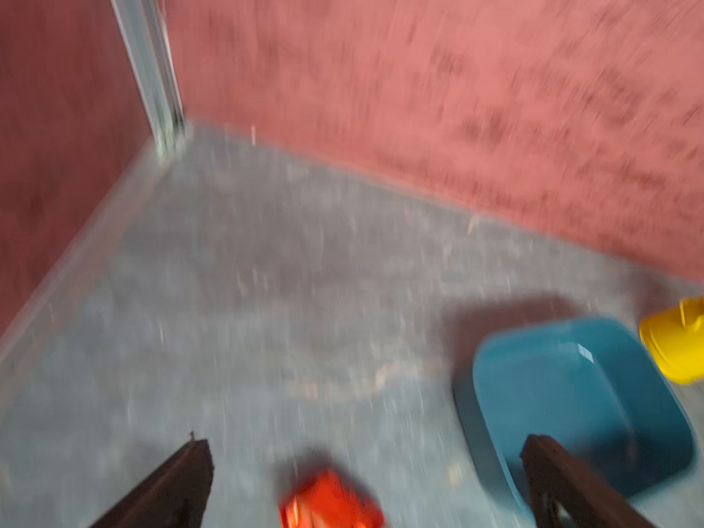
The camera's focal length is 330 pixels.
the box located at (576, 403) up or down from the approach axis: Down.
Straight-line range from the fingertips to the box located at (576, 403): 16 inches.
